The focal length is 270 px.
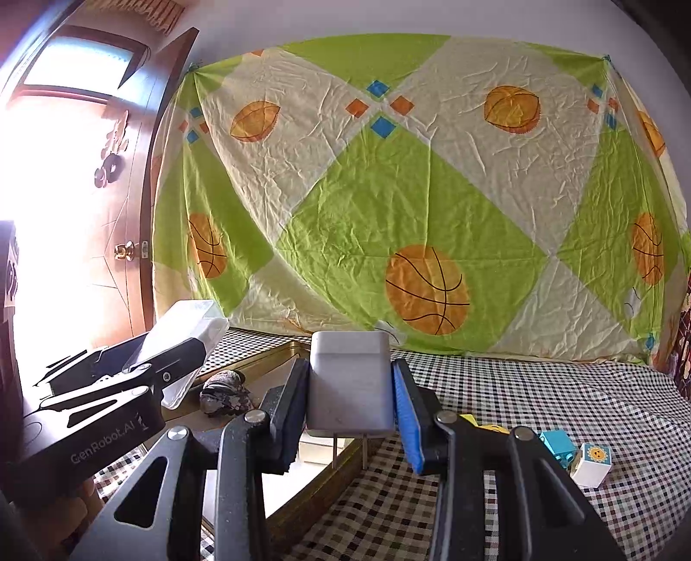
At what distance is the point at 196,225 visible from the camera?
0.572 meters

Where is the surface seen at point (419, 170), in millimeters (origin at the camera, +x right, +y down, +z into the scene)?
(127, -225, 423)

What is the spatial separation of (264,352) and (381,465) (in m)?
0.225

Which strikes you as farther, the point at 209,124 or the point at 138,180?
the point at 138,180

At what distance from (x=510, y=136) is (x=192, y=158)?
29.56 inches

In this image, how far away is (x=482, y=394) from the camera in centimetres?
33.7

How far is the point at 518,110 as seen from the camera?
34.3cm

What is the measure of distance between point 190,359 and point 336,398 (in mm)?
89

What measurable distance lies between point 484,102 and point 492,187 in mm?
187

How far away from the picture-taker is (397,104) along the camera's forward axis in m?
0.410

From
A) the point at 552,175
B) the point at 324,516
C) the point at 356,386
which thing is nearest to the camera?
the point at 356,386

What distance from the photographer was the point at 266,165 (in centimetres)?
50.0

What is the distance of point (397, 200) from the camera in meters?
0.443

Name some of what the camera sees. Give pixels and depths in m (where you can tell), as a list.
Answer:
- white power adapter (351, 383): 0.107 m
- box (186, 327): 0.150 m
- blue block (557, 444)
- checked tablecloth (539, 388): 0.327 m
- white sun cube (592, 464)

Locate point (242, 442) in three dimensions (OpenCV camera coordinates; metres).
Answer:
(-0.031, 0.042, 0.064)

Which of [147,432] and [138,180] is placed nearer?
[147,432]

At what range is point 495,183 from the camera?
0.388 metres

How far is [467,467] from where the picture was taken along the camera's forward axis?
0.175ft
